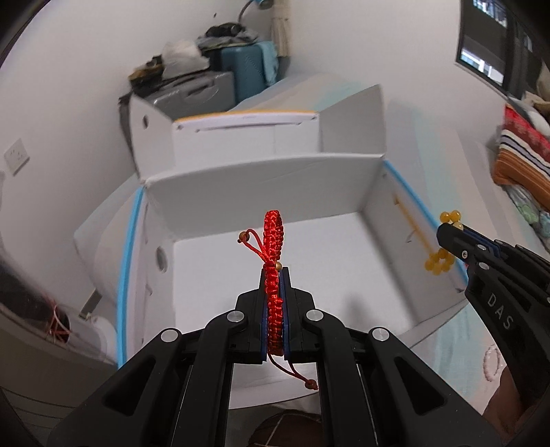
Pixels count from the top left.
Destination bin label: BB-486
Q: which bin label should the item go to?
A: BB-486
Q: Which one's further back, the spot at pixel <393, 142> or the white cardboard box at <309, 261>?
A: That's the spot at pixel <393, 142>.
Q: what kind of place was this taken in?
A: It looks like a room in a home.
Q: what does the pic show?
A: A black gripper with a red braided cord is over an open, mostly empty white box, with household items in the background.
